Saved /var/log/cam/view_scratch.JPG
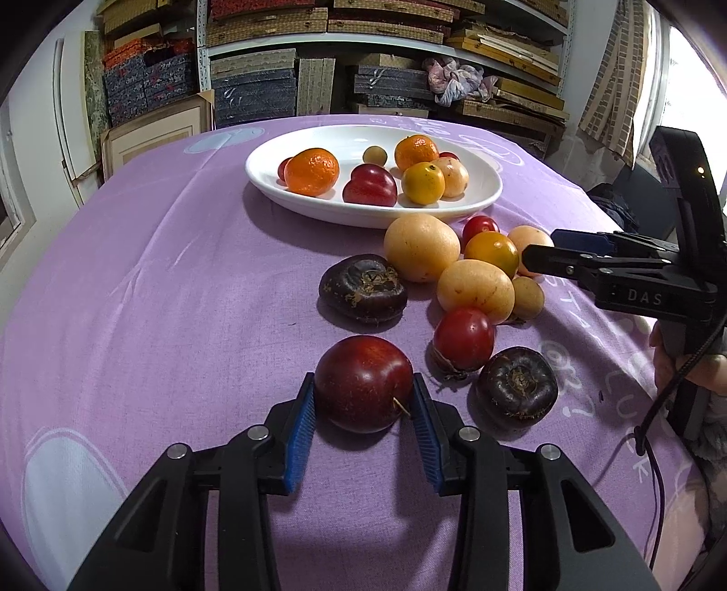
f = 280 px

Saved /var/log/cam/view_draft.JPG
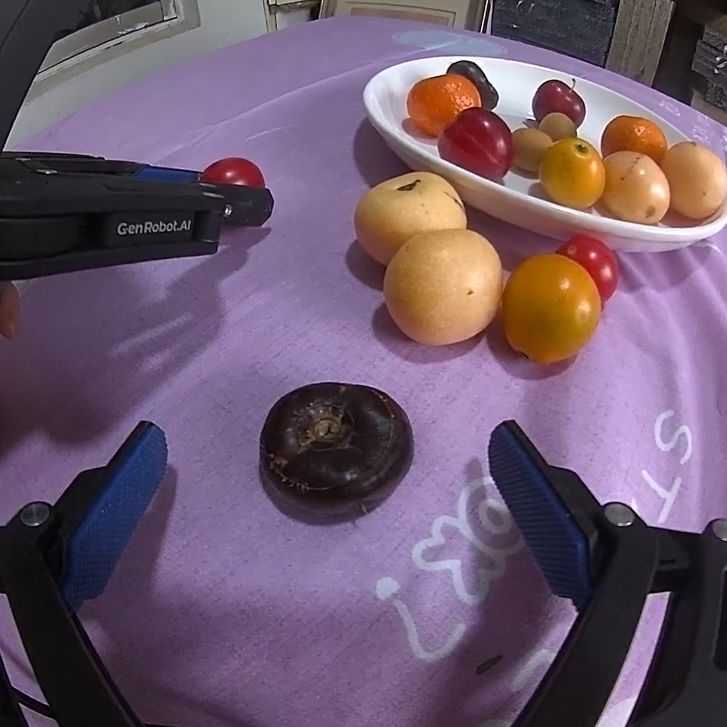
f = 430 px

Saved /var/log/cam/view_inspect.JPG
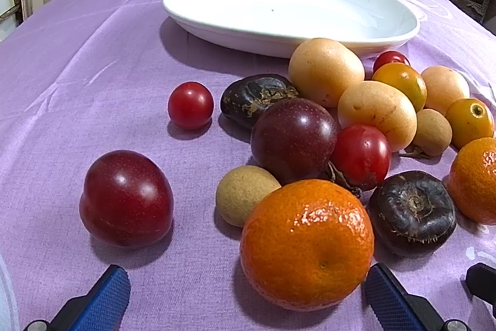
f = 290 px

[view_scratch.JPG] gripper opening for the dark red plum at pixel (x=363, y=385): 3.8cm
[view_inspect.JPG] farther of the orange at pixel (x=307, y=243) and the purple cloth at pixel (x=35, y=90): the purple cloth
